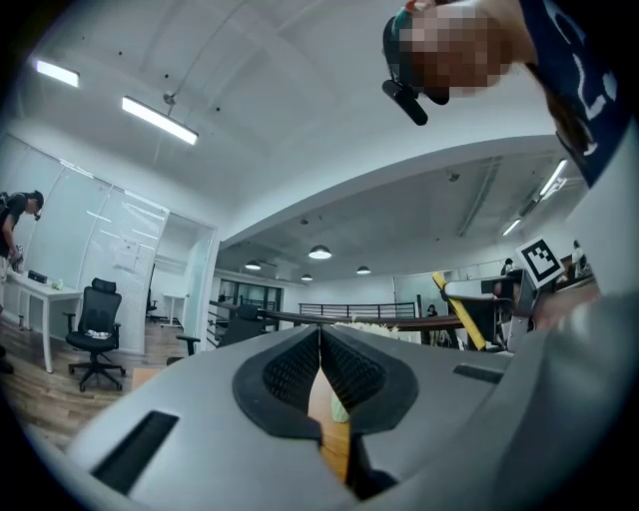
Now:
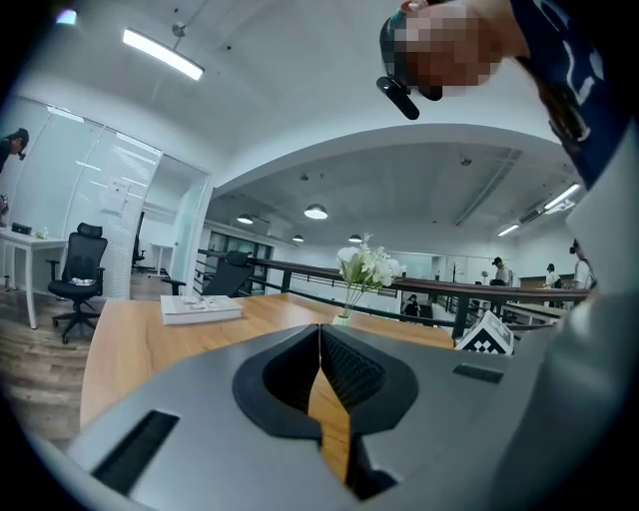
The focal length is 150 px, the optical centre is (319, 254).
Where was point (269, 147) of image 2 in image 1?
[267, 201]
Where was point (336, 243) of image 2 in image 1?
[345, 276]
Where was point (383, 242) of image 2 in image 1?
[392, 268]
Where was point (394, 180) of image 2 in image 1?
[390, 208]
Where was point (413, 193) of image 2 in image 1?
[411, 216]
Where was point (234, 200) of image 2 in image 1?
[240, 248]
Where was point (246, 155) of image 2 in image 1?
[247, 209]
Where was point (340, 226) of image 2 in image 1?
[346, 259]
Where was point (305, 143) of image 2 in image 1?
[299, 196]
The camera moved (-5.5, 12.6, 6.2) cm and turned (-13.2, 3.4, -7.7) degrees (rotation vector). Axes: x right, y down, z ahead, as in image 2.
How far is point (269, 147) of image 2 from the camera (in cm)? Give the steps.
Match in image 1: (267, 201)
Lens distortion: too large to triangulate
Estimated depth ≈ 174.3 cm
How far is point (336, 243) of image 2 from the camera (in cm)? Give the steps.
Match in image 1: (345, 276)
Lens distortion: small
Without the rotation = (345, 276) rotated by (13.2, -3.4, 7.7) degrees = (335, 244)
Parallax in x = 335 - 336 = -1 px, too small to triangulate
Estimated depth ≈ 756.4 cm
